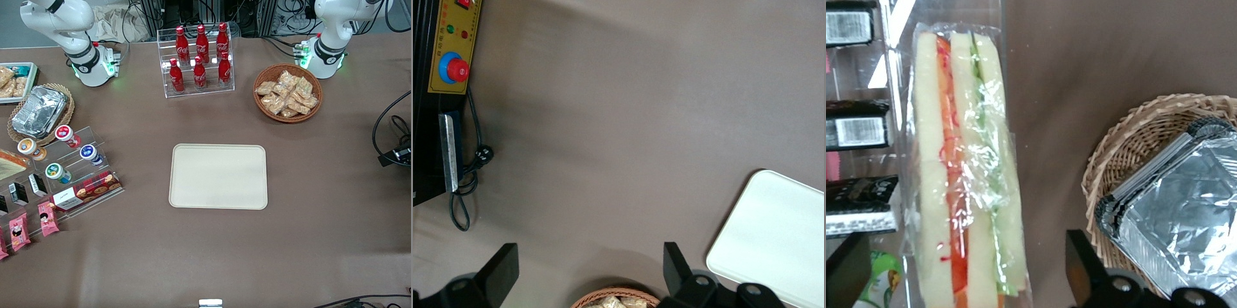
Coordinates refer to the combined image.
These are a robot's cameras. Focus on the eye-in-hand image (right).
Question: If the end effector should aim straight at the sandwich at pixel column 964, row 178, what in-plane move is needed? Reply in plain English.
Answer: 0.3 cm to the left and 2.5 cm up should do it.

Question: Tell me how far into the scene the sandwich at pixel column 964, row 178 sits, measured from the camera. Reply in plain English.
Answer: Around 15.6 cm.

